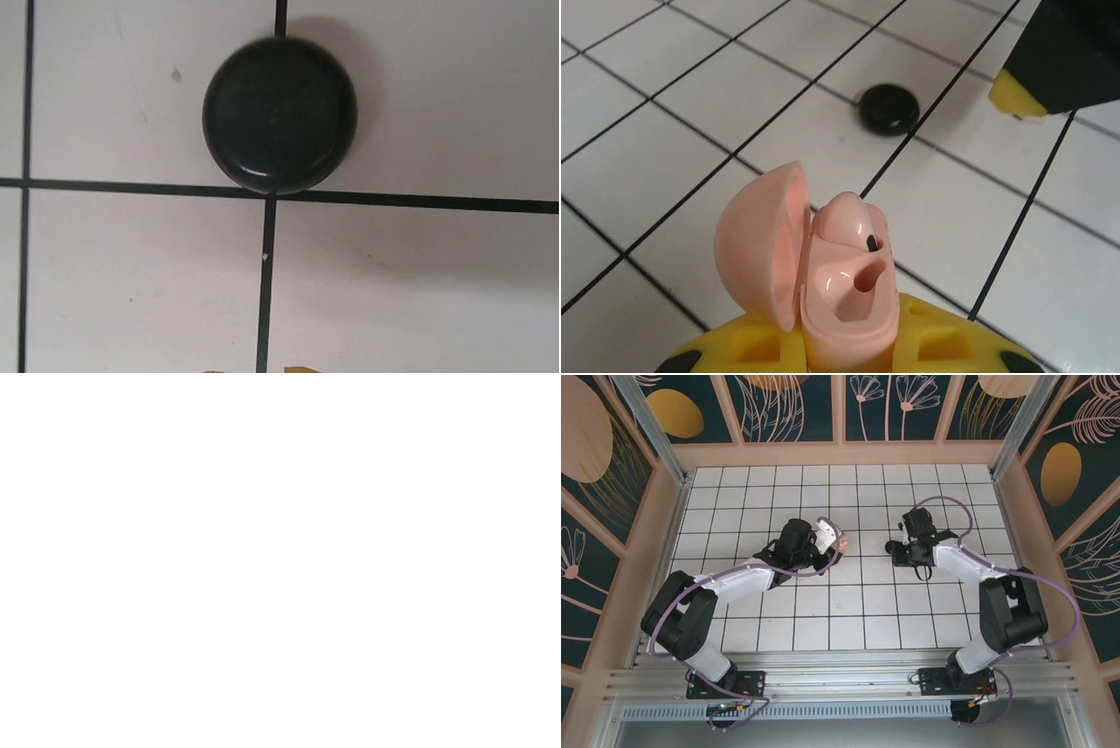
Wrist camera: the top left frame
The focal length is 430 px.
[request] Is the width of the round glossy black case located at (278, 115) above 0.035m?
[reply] yep
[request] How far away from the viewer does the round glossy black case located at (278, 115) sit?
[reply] The camera is 13cm from the round glossy black case located at (278, 115).
